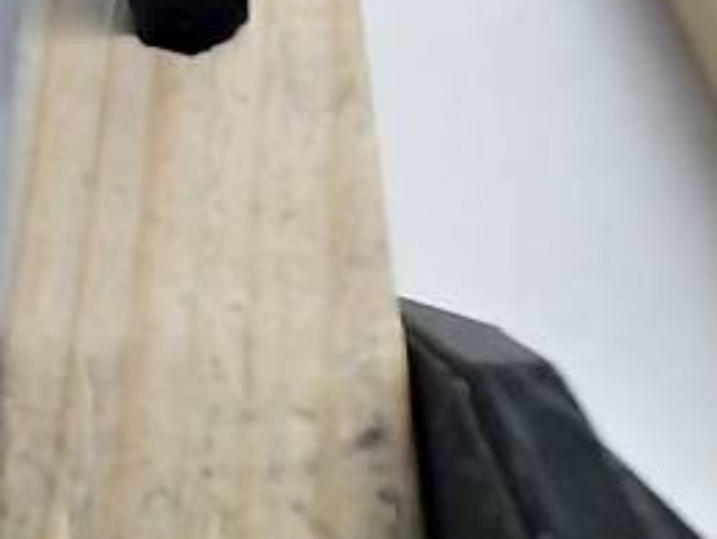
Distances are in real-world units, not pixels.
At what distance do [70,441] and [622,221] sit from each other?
0.074m

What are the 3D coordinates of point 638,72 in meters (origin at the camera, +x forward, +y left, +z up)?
(0.123, -0.037, 0.027)

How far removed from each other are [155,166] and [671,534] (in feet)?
0.184

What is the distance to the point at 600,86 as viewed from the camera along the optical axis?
0.399ft

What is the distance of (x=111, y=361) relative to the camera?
7.9cm

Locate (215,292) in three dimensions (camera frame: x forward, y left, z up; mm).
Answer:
(82, 14, -2)

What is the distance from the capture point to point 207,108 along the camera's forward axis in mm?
90

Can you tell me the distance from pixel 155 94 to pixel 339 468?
4.5cm

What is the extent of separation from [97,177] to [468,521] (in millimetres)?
49

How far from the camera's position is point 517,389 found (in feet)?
0.238

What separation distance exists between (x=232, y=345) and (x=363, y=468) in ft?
0.054

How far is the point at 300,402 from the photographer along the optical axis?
0.079 meters

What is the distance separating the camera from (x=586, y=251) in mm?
112

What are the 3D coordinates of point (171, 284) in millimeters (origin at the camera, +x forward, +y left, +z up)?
(82, 19, -2)

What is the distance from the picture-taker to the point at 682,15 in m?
0.123

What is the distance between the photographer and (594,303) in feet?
0.359

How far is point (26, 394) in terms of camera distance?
7.7 cm

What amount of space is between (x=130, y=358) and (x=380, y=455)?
0.025 metres
